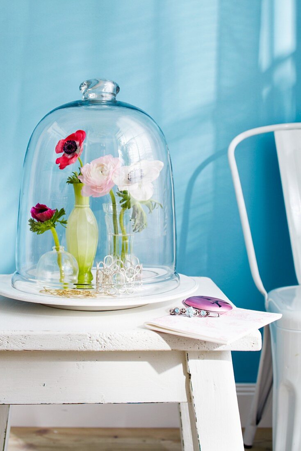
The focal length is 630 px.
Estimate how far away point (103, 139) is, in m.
0.966
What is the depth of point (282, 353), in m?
1.071
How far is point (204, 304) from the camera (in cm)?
88.1
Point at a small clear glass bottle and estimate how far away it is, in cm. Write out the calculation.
Location: (57, 269)
Edge pixels: (36, 269), (78, 269)
Apparent span = 78 - 36 = 42 px
Physical span: about 6.1 cm
Depth = focal length * physical span / apparent span = 630 * 6.1 / 42 = 91.5 cm
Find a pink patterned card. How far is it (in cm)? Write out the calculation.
Location: (215, 325)
Edge pixels: (145, 327), (281, 316)
Apparent span = sqrt((281 - 145)^2 + (327 - 316)^2) = 136 px
Physical span: about 17.6 cm
Depth = focal length * physical span / apparent span = 630 * 17.6 / 136 = 81.5 cm
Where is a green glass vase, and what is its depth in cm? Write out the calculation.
Location: (82, 235)
Edge pixels: (78, 183), (85, 285)
Apparent span = sqrt((85 - 78)^2 + (285 - 183)^2) = 102 px
Physical span: about 15.2 cm
Depth = focal length * physical span / apparent span = 630 * 15.2 / 102 = 93.9 cm
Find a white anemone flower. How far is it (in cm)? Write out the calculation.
Location: (138, 178)
Edge pixels: (117, 185), (163, 165)
Apparent span = sqrt((163 - 117)^2 + (185 - 165)^2) = 50 px
Physical span: about 7.5 cm
Depth = focal length * physical span / apparent span = 630 * 7.5 / 50 = 94.5 cm
